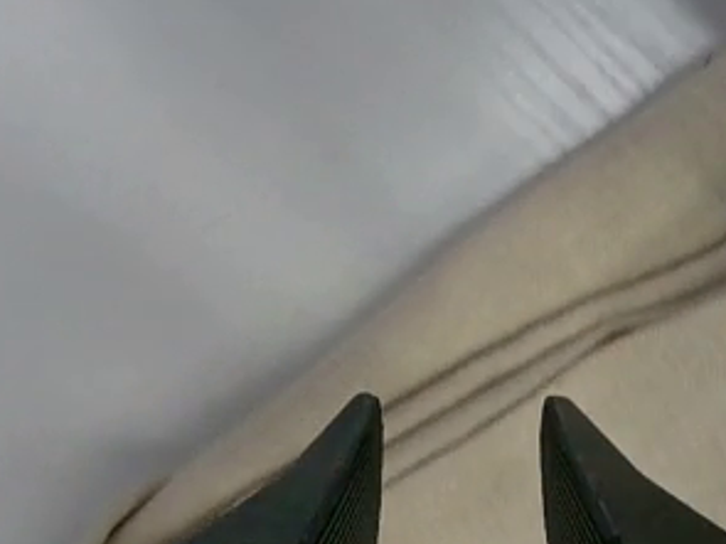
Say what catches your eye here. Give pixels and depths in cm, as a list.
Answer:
- napkin (675,328): 20.6 cm

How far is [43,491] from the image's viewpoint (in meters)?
0.240

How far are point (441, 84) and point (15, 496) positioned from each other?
0.141 m

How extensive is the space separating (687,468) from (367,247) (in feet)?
0.292

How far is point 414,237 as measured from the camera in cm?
21.7

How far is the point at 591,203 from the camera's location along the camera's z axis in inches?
7.99

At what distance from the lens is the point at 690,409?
210mm

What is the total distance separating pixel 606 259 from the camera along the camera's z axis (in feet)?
0.677

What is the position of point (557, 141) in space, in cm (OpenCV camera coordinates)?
(4.3, -2.8, 20.9)

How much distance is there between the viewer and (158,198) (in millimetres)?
220

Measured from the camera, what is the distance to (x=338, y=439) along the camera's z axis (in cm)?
12.7

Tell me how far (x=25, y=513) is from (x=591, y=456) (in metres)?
0.170

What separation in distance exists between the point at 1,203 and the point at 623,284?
0.454 ft

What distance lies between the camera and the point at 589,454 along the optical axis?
117 mm

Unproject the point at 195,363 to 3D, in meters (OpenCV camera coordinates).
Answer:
(-0.038, 0.021, 0.229)
